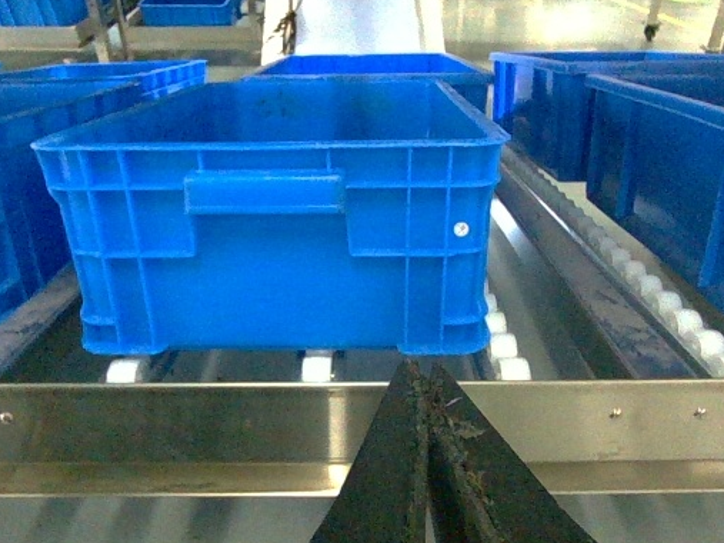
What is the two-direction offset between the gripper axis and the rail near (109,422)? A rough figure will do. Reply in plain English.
Move 7 inches left and 8 inches down.
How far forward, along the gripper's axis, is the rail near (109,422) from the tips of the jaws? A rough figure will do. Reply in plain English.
Looks like 8 inches.
